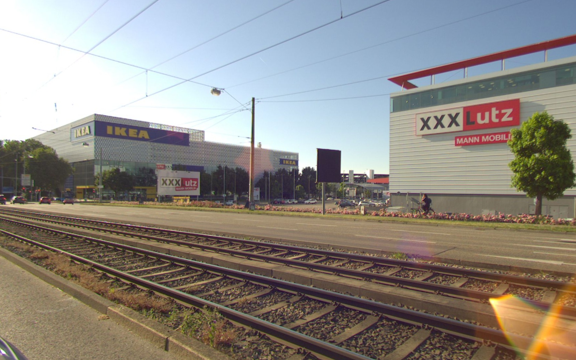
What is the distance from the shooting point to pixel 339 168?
95.5 feet

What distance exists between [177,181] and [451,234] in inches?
2095

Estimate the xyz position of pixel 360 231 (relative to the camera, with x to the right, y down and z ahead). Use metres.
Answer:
(3.40, 2.33, 16.20)

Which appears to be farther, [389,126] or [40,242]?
[389,126]

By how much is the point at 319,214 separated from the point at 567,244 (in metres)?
22.5

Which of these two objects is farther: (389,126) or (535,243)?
(389,126)

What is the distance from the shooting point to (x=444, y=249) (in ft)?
33.9

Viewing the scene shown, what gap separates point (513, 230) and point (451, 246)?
8.96 meters

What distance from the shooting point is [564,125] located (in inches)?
836

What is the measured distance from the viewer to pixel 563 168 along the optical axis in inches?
827

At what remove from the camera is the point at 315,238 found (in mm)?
13070

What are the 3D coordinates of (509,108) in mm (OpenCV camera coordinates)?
(38216, -12017, 59580)

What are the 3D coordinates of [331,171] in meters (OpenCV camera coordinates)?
(3.59, -0.72, 28.74)

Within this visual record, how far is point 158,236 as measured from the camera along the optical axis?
13748mm

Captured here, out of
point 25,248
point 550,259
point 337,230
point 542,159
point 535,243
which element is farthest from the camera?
point 542,159

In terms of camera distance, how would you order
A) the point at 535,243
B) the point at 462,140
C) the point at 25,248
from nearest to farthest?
the point at 25,248, the point at 535,243, the point at 462,140

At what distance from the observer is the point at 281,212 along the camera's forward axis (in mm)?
36307

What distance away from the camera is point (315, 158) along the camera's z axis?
2816 centimetres

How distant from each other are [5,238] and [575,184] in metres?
29.6

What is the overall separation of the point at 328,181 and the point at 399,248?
1799cm

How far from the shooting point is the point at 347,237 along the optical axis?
1359cm

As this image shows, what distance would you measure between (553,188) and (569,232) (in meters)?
6.65

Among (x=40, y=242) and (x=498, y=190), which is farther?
(x=498, y=190)
